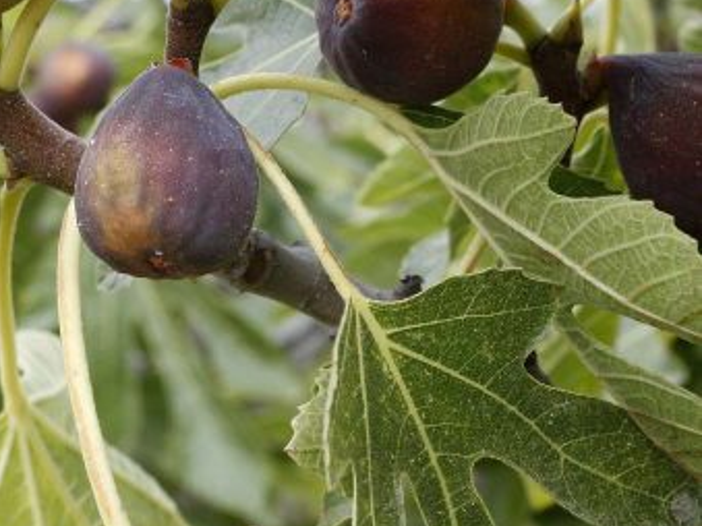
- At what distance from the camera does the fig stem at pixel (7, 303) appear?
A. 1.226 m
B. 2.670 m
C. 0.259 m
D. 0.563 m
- D
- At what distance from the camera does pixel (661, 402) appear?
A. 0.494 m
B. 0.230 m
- A
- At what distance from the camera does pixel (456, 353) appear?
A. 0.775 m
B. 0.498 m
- B
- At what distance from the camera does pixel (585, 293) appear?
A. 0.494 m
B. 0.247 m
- A
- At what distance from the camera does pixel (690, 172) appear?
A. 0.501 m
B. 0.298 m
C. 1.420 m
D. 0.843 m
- A
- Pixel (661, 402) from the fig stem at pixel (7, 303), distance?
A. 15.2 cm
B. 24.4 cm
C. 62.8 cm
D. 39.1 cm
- A
